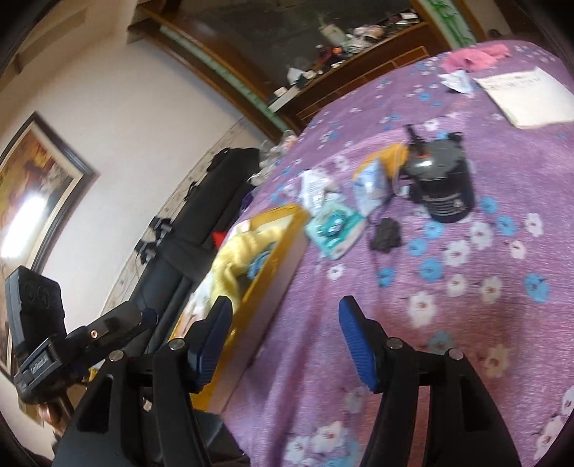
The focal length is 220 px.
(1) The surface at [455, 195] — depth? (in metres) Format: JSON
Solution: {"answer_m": 0.136}
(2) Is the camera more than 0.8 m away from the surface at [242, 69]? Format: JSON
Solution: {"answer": true}
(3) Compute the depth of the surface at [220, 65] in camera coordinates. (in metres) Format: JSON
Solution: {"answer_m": 1.180}
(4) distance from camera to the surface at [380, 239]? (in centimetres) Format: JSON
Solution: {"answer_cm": 19.6}
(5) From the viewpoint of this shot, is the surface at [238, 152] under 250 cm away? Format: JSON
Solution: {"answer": true}
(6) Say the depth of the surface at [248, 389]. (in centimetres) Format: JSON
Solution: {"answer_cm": 20.0}
